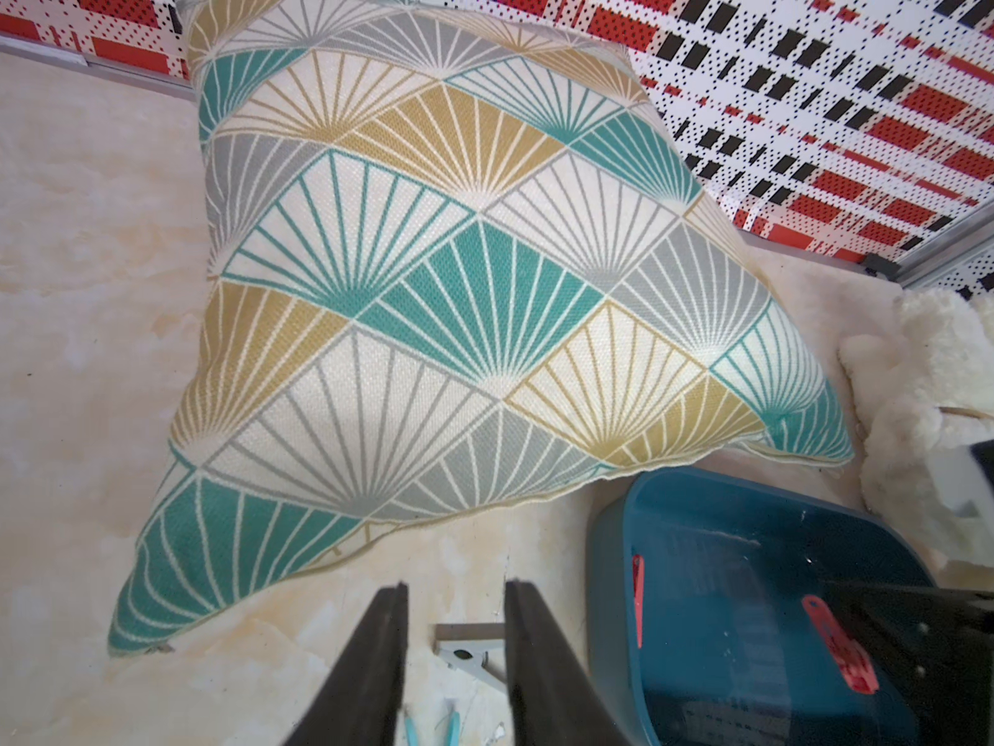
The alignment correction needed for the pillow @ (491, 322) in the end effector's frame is 1.7 cm right and 2.0 cm up.
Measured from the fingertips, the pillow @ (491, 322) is 11.7 cm away.
